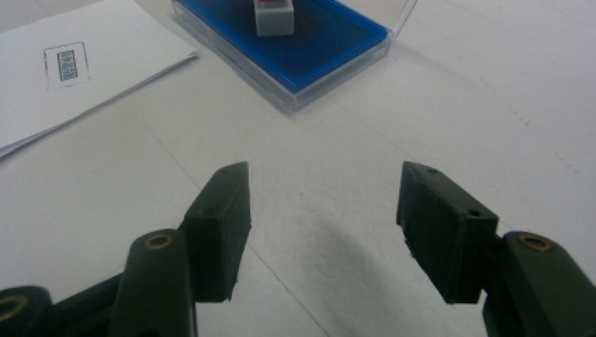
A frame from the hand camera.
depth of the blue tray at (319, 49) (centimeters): 18.6
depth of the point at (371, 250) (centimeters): 13.4
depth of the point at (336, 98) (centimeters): 18.5
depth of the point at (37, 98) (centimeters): 17.6
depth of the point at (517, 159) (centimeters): 16.4
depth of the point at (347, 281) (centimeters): 12.7
